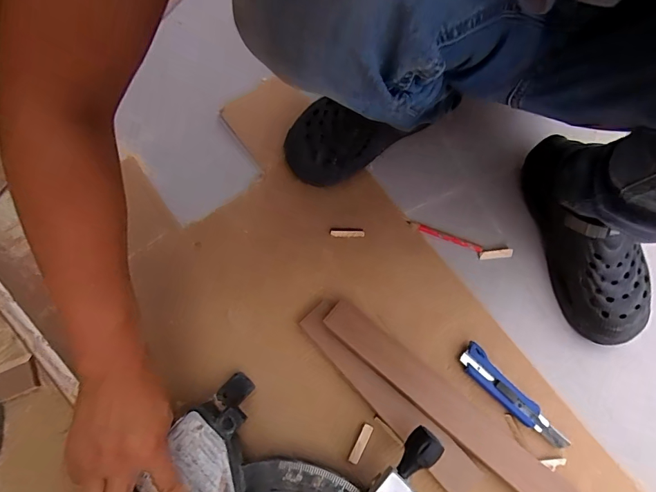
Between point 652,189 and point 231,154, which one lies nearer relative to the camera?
point 652,189

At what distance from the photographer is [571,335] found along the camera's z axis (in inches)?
22.75

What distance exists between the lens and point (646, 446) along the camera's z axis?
537 mm

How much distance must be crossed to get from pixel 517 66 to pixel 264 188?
0.391m

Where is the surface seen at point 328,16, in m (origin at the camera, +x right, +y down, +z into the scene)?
(0.000, -0.114, 0.208)

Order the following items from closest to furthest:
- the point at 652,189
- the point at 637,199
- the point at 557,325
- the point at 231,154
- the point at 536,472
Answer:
the point at 652,189 < the point at 637,199 < the point at 536,472 < the point at 557,325 < the point at 231,154

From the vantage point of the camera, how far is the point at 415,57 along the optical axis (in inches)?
9.01

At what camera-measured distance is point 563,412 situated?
0.542 meters

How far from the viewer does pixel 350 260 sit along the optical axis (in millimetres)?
607

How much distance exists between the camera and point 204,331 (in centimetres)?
57.7

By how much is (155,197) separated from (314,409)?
1.220ft

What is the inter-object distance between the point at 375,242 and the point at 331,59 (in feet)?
1.330

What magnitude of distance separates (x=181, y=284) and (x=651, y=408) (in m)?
0.675

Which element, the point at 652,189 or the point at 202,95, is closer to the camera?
the point at 652,189

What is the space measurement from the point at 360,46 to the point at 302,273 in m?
0.401

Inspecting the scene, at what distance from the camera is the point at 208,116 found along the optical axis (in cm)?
64.1

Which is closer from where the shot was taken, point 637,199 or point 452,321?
point 637,199

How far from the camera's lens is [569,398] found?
0.549 meters

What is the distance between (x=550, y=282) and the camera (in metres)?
0.598

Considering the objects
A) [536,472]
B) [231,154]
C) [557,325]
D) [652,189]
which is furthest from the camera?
[231,154]

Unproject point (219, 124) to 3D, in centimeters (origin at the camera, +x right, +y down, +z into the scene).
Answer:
(-16.7, -18.8, 65.4)

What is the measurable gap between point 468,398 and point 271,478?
0.883 feet

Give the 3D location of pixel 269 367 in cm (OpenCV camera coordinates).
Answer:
(-7.7, 16.2, 56.4)
